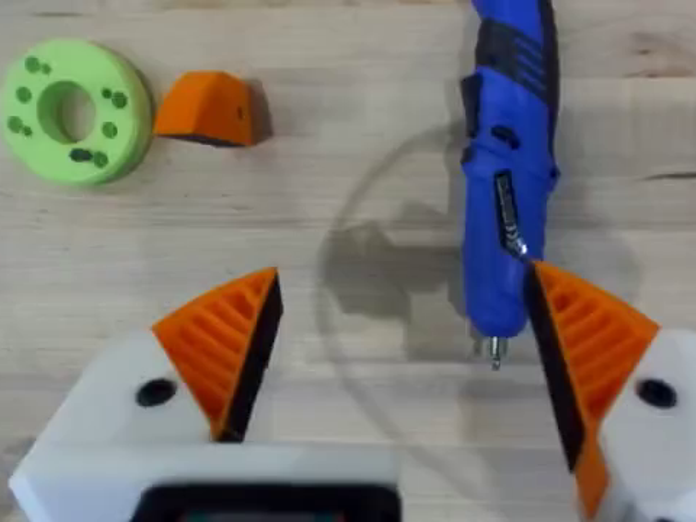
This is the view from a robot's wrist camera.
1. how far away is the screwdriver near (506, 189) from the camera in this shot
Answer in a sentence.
The screwdriver near (506, 189) appears at a camera distance of 28.3 cm.
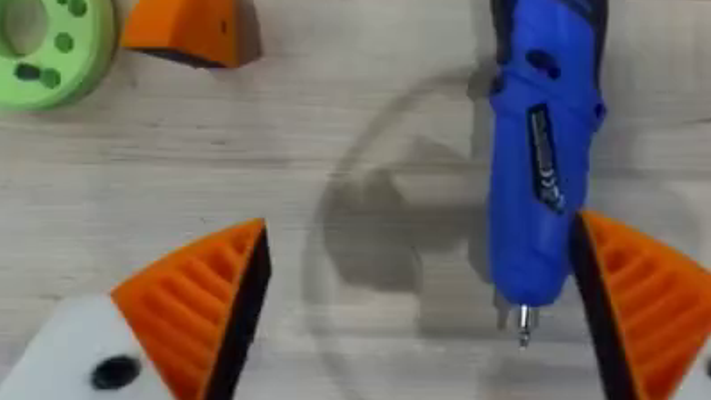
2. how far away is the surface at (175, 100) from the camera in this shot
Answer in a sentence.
The surface at (175, 100) appears at a camera distance of 35.9 cm.
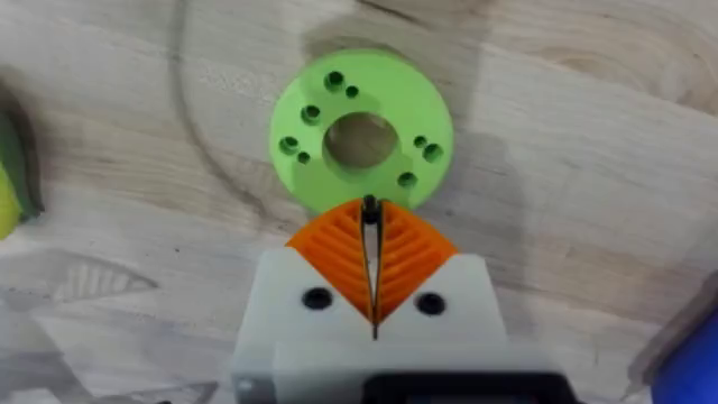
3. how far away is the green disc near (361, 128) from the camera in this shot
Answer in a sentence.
The green disc near (361, 128) appears at a camera distance of 21.3 cm.
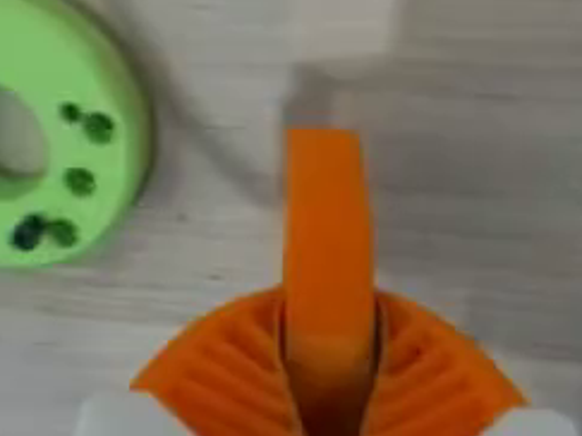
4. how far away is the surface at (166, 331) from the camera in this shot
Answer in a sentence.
The surface at (166, 331) appears at a camera distance of 31.3 cm.
